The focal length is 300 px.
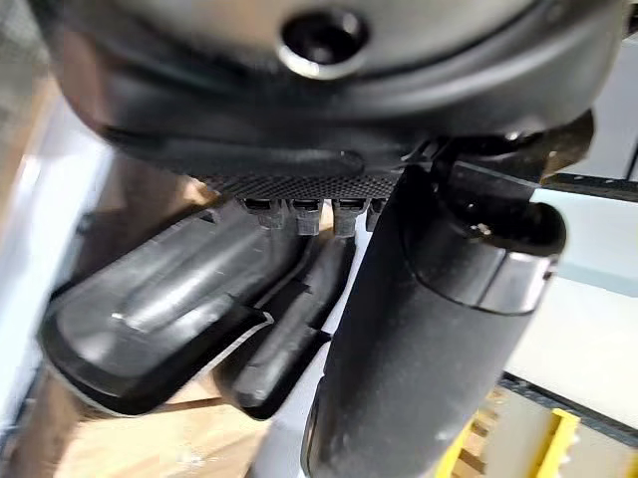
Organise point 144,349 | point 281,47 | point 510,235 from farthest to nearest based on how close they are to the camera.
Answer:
1. point 144,349
2. point 510,235
3. point 281,47

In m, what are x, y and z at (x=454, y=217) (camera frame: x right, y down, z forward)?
(0.025, -0.007, 0.061)

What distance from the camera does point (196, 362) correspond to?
305 millimetres

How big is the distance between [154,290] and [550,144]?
11.99 inches

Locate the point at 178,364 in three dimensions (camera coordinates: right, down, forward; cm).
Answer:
(-15.0, 11.1, 29.5)

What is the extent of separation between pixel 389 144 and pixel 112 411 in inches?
12.38

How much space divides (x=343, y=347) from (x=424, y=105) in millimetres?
64

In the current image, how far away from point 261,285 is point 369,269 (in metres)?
0.29

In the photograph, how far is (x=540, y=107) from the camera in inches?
1.89

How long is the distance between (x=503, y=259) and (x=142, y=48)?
70 millimetres

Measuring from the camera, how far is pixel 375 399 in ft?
0.26

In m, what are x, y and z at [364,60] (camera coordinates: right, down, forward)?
(0.005, -0.028, 0.044)

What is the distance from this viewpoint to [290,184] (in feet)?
0.28

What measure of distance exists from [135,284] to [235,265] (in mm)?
92

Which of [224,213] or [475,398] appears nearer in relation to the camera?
[475,398]

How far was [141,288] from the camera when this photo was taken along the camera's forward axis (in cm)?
26.9

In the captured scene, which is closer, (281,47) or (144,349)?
(281,47)

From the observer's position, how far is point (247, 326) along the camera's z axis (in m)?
0.34

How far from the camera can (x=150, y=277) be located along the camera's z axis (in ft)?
0.89

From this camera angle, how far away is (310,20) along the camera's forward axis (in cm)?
4.1

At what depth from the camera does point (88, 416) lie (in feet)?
0.91

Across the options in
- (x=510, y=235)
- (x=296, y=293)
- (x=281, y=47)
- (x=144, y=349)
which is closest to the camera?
(x=281, y=47)

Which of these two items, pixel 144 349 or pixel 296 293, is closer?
pixel 144 349
